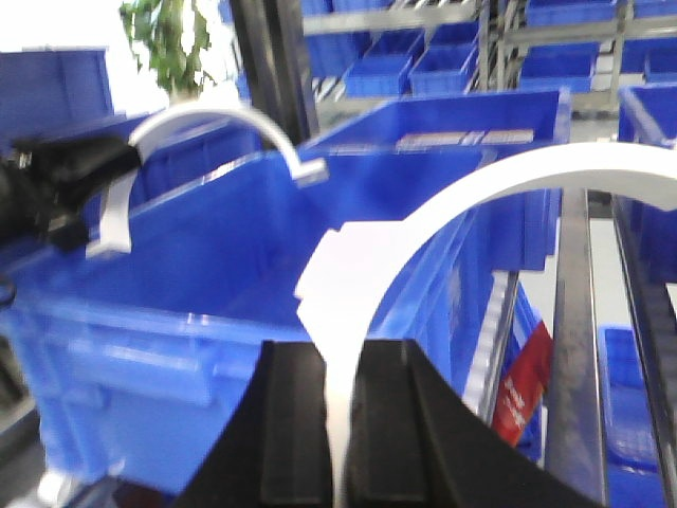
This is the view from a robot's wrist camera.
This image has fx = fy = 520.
**Question:** Figure out the depth difference between the spot at pixel (654, 96) and the closer spot at pixel (499, 464)
Reply in plain English.
**Answer:** Relative to the camera, the spot at pixel (654, 96) is deeper than the spot at pixel (499, 464) by 83.5 cm.

**Question:** Figure out the depth difference between the spot at pixel (428, 152) and the closer spot at pixel (75, 175)
Reply in plain English.
**Answer:** Relative to the camera, the spot at pixel (428, 152) is deeper than the spot at pixel (75, 175) by 26.4 cm.

**Question:** Find which of the spot at pixel (229, 148) and the spot at pixel (90, 474) lies farther from the camera. Reply in plain English.
**Answer:** Of the spot at pixel (229, 148) and the spot at pixel (90, 474), the camera is farther from the spot at pixel (229, 148).

**Question:** The spot at pixel (519, 269): less than 40 cm from camera? (yes/no)
**Answer:** No

**Question:** Between the spot at pixel (90, 474) and the spot at pixel (654, 96), what's the distance? Reply in plain English.
**Answer:** The real-world distance between the spot at pixel (90, 474) and the spot at pixel (654, 96) is approximately 98.8 cm.

**Question:** Can you measure the spot at pixel (229, 148) to the spot at pixel (519, 269)? Reply in plain English.
**Answer:** The vector from the spot at pixel (229, 148) to the spot at pixel (519, 269) has a length of 58.1 cm.

**Question:** The spot at pixel (428, 152) to the spot at pixel (499, 464), how far? Reply in plain English.
**Answer:** The direct distance between the spot at pixel (428, 152) and the spot at pixel (499, 464) works out to 58.2 cm.

